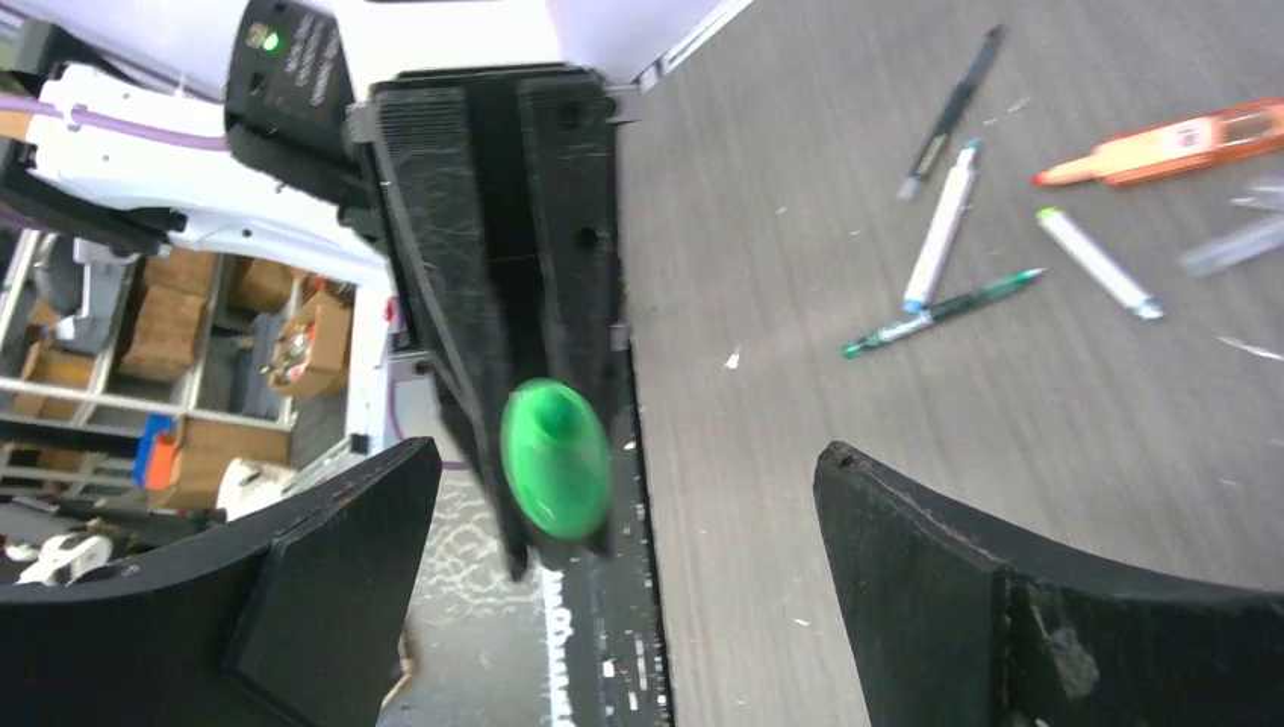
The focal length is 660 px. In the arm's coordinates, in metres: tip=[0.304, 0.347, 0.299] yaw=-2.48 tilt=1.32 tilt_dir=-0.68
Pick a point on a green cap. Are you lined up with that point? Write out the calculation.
Green cap: at (554, 450)
Where the gripper would land if lowered vertically: (984, 541)
Error right in the image ≈ 0.024 m (as if seen from straight overhead; perspective puts the point's pixel left of the landing spot)
Error up in the image ≈ -0.011 m (as if seen from straight overhead; perspective puts the point's pixel above the landing spot)
Image right, in the arm's axes = (cos(yaw), sin(yaw)) = (cos(-2.48), sin(-2.48)) = (-0.789, -0.614)
Image up, in the arm's axes = (-sin(yaw), cos(yaw)) = (0.614, -0.789)
Move = error right * image right + error up * image up = 0.024 * (-0.789, -0.614) + (-0.011) * (0.614, -0.789) = (-0.026, -0.006) m
New position = tip + move = (0.304, 0.347) + (-0.026, -0.006) = (0.278, 0.341) m
Distance to move = sqrt((-0.026)^2 + (-0.006)^2) = 0.027 m
Lined up (within 0.02 m)? 0.027 >= 0.02, so no
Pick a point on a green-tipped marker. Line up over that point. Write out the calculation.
Green-tipped marker: at (969, 302)
Where the gripper would land if lowered vertically: (984, 541)
Error right in the image ≈ 0.017 m (as if seen from straight overhead; perspective puts the point's pixel left of the landing spot)
Error up in the image ≈ 0.135 m
Image right, in the arm's axes = (cos(yaw), sin(yaw)) = (cos(-2.48), sin(-2.48)) = (-0.789, -0.614)
Image up, in the arm's axes = (-sin(yaw), cos(yaw)) = (0.614, -0.789)
Move = error right * image right + error up * image up = 0.017 * (-0.789, -0.614) + 0.135 * (0.614, -0.789) = (0.069, -0.117) m
New position = tip + move = (0.304, 0.347) + (0.069, -0.117) = (0.373, 0.230) m
Distance to move = sqrt(0.069^2 + (-0.117)^2) = 0.136 m
Lined up already (within 0.02 m)? 0.136 >= 0.02, so no
